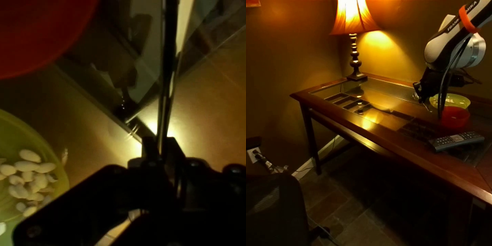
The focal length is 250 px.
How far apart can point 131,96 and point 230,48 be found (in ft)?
0.413

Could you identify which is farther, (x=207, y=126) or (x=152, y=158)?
(x=207, y=126)

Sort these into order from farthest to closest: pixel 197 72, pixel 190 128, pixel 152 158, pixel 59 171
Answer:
pixel 190 128 > pixel 197 72 > pixel 59 171 > pixel 152 158

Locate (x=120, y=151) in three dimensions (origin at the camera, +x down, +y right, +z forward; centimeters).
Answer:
(4.0, -0.4, 34.9)

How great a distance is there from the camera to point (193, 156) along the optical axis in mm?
398

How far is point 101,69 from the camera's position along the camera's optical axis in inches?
10.58

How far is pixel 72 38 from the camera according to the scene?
0.127 m

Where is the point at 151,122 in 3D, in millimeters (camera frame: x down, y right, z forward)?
(0, 37, 325)

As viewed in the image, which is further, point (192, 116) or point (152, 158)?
point (192, 116)

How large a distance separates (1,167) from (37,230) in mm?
149

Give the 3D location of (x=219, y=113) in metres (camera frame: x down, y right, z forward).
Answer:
(-0.014, 0.133, 0.352)

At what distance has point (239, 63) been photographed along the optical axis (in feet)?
1.009

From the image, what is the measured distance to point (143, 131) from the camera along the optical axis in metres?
0.332

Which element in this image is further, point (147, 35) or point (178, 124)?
point (178, 124)

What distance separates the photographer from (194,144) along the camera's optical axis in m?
0.383

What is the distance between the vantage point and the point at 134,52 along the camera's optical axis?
0.266 meters

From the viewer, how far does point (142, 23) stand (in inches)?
9.86

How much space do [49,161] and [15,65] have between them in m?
0.111

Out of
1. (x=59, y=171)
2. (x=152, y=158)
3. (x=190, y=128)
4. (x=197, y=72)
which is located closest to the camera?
(x=152, y=158)

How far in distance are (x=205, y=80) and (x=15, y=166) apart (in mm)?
238

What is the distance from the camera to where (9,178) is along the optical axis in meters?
0.220

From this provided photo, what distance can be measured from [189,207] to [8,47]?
4.93 inches

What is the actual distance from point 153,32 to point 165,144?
0.475ft
